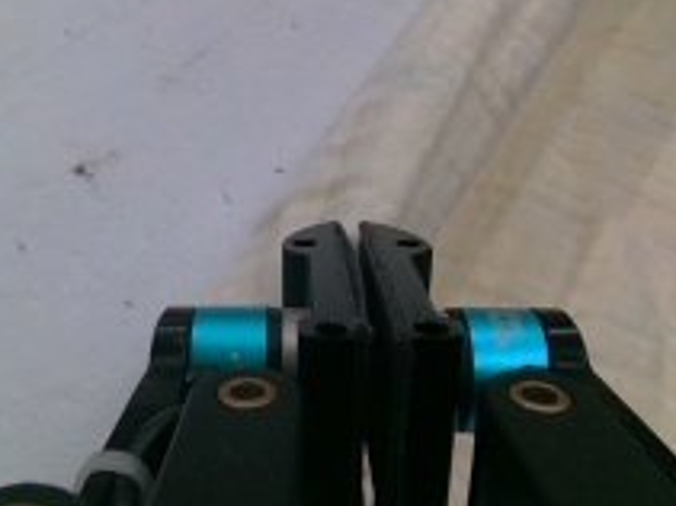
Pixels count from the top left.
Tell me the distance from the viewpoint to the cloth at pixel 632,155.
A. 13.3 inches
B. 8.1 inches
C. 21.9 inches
B
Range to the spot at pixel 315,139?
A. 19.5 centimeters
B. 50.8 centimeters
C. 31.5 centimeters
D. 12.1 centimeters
A
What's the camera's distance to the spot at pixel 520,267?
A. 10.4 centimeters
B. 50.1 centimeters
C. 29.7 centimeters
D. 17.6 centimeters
D
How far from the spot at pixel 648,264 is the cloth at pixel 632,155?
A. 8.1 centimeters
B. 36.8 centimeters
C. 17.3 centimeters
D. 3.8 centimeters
D
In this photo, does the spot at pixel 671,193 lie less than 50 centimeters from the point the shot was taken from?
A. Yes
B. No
A
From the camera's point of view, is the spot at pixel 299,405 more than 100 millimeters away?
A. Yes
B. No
B
